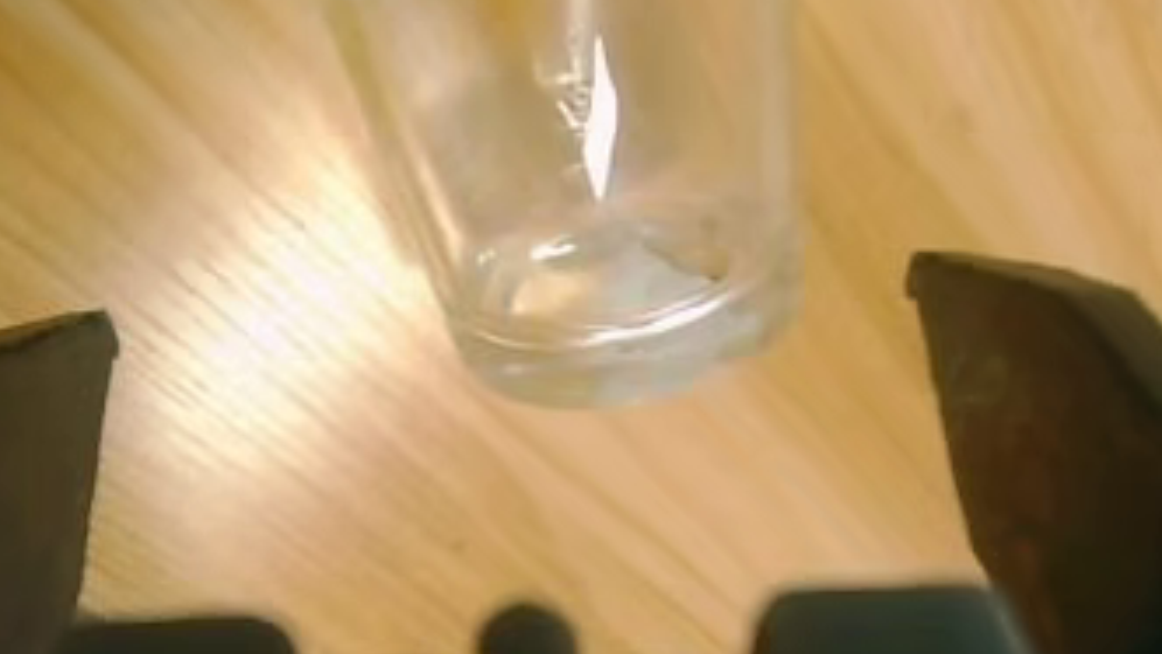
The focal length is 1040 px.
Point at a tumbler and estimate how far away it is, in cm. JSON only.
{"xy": [572, 57], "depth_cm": 20.1}
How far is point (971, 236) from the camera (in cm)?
24.8
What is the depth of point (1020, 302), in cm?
9.7
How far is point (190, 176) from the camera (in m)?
0.190
